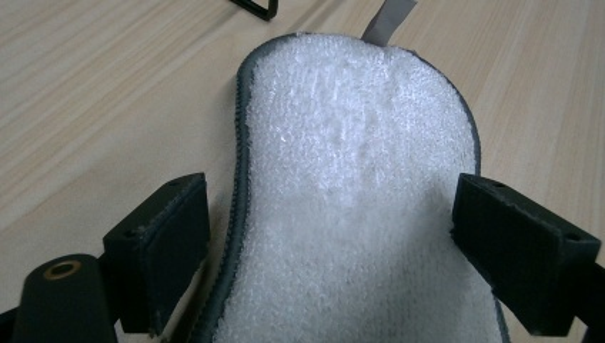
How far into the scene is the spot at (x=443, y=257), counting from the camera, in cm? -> 9 cm
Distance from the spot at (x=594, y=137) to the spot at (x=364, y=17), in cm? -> 13 cm
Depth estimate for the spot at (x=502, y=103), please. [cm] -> 15 cm
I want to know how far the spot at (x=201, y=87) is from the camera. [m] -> 0.12 m
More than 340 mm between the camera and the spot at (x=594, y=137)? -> No
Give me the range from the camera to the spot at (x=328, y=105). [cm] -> 11 cm
